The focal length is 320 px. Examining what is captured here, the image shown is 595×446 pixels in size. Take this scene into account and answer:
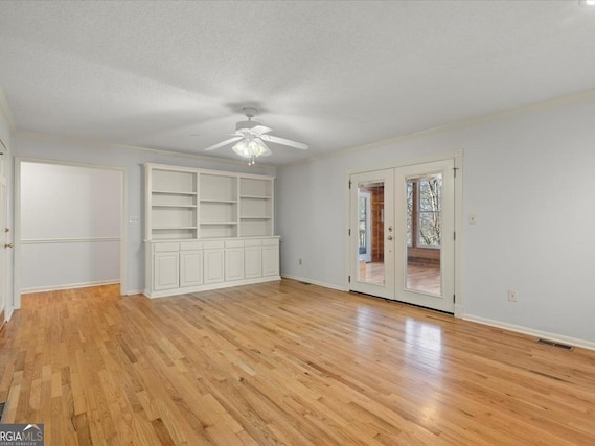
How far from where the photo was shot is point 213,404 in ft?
7.20

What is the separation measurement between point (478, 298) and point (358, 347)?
1783 millimetres

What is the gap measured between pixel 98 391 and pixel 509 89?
425cm

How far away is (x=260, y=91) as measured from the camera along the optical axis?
3.08 m

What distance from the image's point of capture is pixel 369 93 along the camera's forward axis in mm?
3119

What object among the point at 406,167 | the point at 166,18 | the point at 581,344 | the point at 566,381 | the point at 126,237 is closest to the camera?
the point at 166,18

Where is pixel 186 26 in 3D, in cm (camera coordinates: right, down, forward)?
(-70, -126, 210)

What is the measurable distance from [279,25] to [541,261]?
11.2 feet

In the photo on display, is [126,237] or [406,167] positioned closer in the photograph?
[406,167]

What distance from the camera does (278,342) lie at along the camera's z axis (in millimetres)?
3319

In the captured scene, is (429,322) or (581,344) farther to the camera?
(429,322)

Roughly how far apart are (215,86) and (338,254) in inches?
142

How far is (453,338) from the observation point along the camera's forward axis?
3.31 m

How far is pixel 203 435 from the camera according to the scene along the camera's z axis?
6.19ft

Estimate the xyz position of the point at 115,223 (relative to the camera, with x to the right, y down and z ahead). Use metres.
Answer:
(-3.63, 0.00, 6.67)

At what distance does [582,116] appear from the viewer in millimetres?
3040

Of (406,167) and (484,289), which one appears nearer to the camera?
(484,289)

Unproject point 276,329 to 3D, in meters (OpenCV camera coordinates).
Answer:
(-0.23, 1.21, 3.69)

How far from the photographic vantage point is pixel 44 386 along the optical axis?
2.47 m

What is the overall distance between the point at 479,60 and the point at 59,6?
2813 millimetres

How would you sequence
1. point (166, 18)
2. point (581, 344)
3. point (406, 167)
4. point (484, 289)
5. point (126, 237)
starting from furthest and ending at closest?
point (126, 237) → point (406, 167) → point (484, 289) → point (581, 344) → point (166, 18)

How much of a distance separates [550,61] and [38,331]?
5589 millimetres

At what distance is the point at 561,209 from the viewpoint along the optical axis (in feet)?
10.4
